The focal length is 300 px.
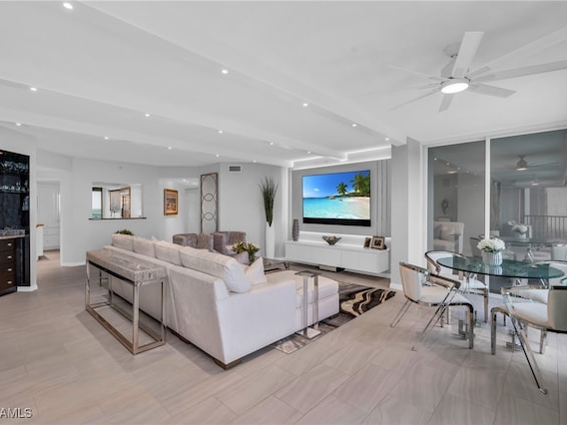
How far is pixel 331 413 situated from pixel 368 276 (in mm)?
4408

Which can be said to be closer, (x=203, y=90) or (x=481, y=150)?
(x=203, y=90)

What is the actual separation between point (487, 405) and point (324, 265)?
15.8 ft

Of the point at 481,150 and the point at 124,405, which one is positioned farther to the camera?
the point at 481,150

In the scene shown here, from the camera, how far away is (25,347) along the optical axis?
3.01 meters

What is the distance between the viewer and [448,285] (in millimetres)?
3452

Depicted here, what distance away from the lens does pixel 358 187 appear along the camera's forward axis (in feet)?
21.5

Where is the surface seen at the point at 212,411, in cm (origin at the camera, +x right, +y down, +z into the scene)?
(-49, 138, 210)

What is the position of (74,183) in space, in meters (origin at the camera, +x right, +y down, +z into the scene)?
(-5.04, -0.71, 7.29)

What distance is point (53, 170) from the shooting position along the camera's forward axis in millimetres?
6864

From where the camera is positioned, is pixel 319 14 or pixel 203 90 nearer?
pixel 319 14

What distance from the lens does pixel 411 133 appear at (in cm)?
501

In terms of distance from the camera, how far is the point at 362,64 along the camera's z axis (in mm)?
2694

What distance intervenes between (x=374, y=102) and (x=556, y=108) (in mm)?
2278

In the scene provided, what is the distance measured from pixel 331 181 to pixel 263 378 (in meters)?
5.20

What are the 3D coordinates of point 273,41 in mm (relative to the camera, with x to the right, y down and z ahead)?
(-82, -1326, 2349)

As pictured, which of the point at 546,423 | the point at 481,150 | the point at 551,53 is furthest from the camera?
the point at 481,150

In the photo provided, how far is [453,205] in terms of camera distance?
209 inches

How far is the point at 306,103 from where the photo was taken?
10.3 ft

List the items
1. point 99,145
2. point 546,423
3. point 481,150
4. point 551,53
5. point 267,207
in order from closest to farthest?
point 546,423, point 551,53, point 481,150, point 99,145, point 267,207

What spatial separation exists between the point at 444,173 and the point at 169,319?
5010mm

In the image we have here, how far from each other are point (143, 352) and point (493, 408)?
2942 millimetres

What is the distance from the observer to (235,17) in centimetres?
207
